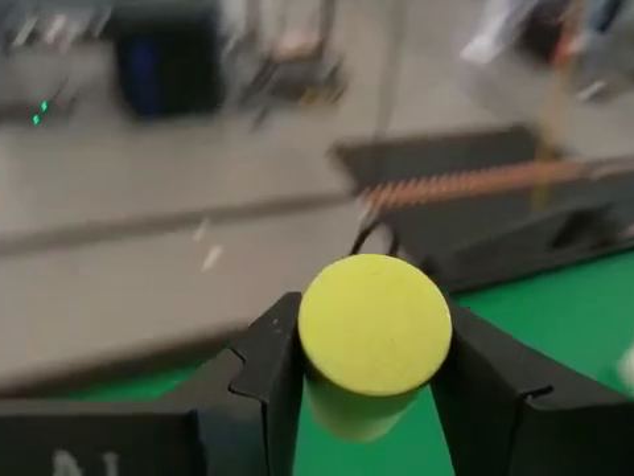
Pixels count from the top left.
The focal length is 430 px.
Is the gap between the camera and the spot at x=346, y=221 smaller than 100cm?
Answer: No
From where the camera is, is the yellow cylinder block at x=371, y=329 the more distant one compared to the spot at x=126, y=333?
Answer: No
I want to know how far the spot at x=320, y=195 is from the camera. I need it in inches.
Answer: 76.5in
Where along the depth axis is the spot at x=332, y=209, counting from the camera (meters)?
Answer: 1.883m
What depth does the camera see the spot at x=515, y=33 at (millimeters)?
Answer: 3967mm
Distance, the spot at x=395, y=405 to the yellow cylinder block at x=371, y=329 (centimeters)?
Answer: 1.6cm
